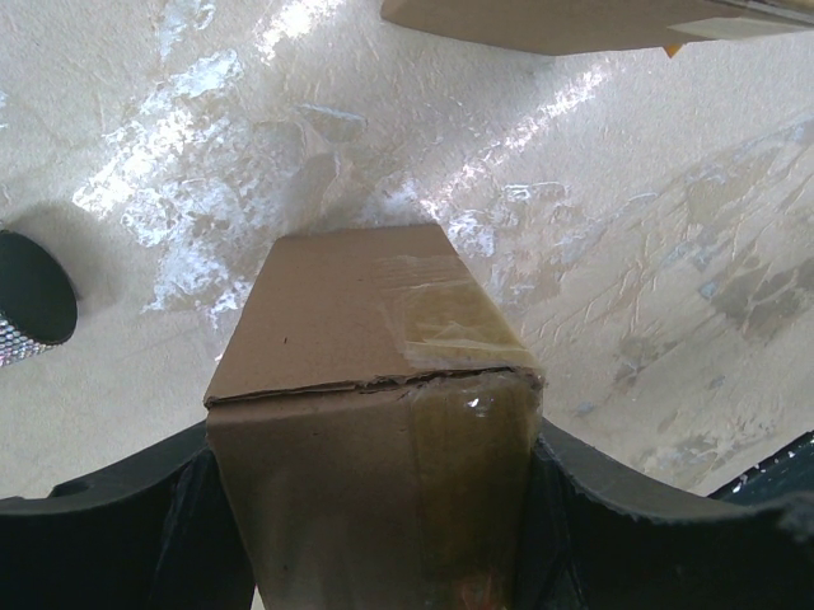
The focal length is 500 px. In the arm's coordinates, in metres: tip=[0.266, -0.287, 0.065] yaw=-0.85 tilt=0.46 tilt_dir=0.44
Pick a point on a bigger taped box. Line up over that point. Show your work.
Bigger taped box: at (374, 393)
Spot straight below the gripper: (387, 390)
Error right in the image ≈ -0.008 m
Error up in the image ≈ 0.032 m
Image right, in the arm's axes = (cos(yaw), sin(yaw)) = (cos(-0.85), sin(-0.85)) = (0.660, -0.751)
Image up, in the arm's axes = (-sin(yaw), cos(yaw)) = (0.751, 0.660)
Move = error right · image right + error up · image up = -0.008 · (0.660, -0.751) + 0.032 · (0.751, 0.660) = (0.019, 0.027) m
Goal = tip + move = (0.266, -0.287) + (0.019, 0.027) = (0.285, -0.260) m
Distance to move = √(0.019² + 0.027²) = 0.033 m
Lined up before moving (within 0.02 m)? 0.033 ≥ 0.02, so no
